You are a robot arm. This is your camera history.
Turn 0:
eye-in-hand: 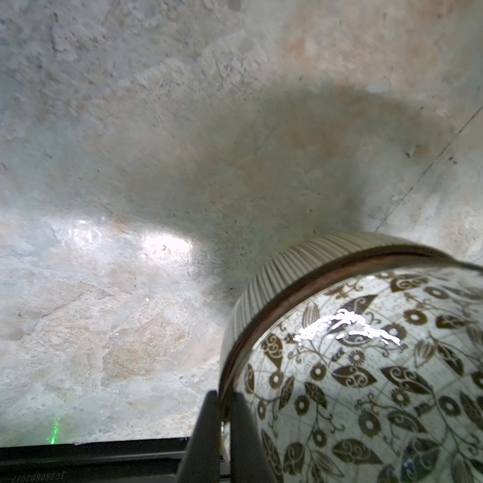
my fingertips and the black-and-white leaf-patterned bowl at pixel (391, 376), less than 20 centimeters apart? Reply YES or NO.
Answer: YES
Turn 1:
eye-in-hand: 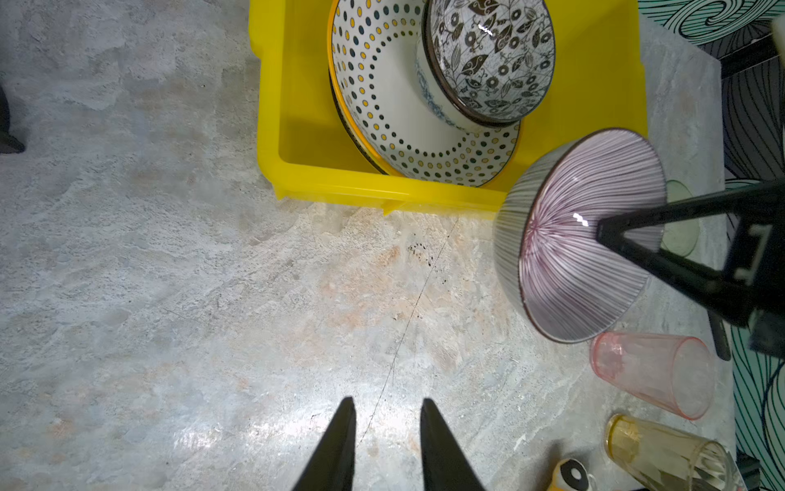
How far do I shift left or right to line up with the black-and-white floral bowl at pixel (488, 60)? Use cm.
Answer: 10.0 centimeters to the right
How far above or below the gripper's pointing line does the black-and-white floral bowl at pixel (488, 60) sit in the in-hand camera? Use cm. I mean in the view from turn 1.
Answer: 12.3 centimeters up
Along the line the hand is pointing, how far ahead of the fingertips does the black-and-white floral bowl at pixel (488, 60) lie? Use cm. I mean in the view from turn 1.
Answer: about 24.6 centimeters
